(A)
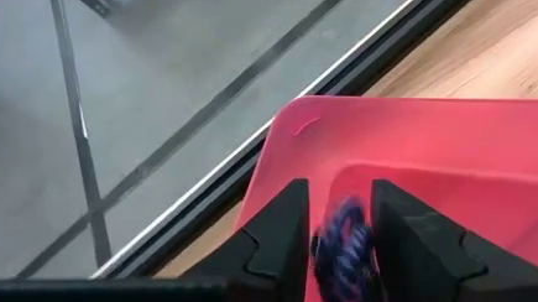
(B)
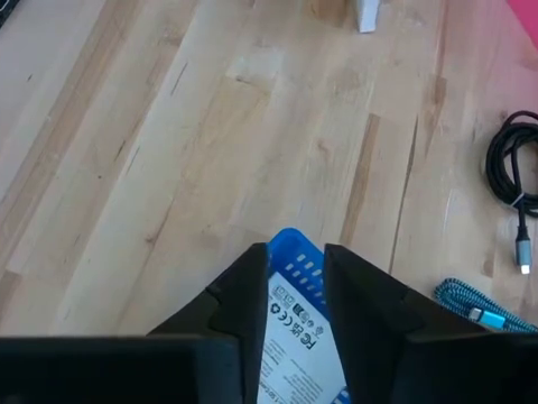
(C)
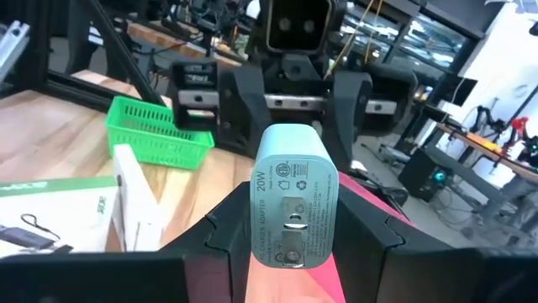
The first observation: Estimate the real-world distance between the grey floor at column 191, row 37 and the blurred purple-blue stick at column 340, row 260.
The distance is about 2.05 meters.
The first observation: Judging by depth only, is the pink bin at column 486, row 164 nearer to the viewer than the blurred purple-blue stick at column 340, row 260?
no
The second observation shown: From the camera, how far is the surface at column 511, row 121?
That's 0.34 meters.
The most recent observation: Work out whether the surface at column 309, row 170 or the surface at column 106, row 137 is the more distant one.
It's the surface at column 106, row 137.
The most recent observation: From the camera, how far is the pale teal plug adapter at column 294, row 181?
0.09 meters, roughly.
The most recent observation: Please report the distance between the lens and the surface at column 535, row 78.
The depth is 3.48 meters.
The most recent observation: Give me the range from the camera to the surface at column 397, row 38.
4.55 meters, roughly.
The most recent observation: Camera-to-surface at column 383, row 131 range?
Looks like 0.23 meters.
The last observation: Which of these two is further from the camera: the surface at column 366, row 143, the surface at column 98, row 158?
Probably the surface at column 366, row 143.
